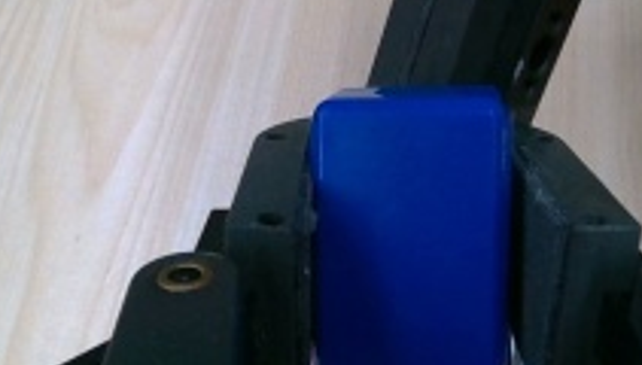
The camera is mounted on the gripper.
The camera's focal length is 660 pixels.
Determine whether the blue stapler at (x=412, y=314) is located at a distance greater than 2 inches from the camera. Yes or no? Yes.
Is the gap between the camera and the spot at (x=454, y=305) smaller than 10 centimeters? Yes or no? Yes.
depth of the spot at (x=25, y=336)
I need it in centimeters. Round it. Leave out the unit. 19
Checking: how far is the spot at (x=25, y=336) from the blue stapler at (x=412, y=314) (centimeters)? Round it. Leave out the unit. 16
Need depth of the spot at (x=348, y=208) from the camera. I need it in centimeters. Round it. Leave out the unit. 7
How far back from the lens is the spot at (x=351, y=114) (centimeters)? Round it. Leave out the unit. 7
